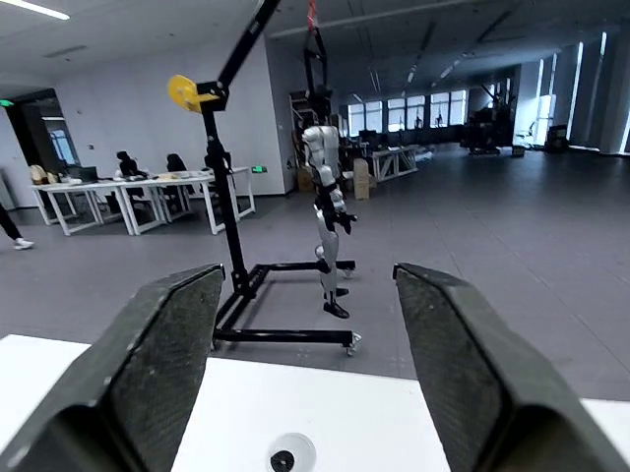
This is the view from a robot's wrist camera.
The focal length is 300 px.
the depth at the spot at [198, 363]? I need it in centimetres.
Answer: It's roughly 8.4 cm from the lens.
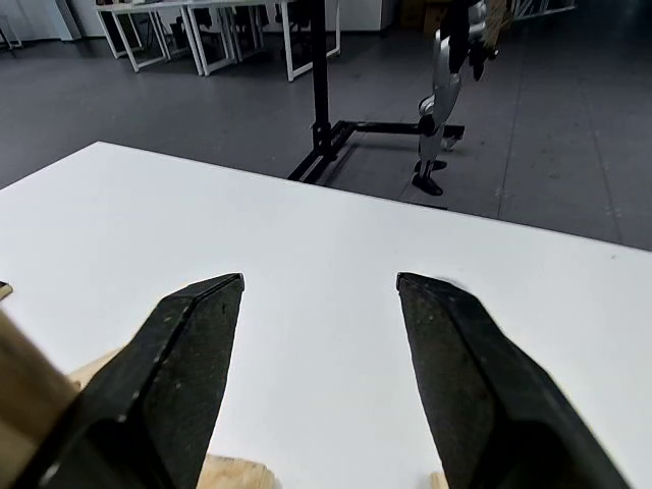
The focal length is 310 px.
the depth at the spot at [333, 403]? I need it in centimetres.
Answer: It's roughly 22.0 cm from the lens.
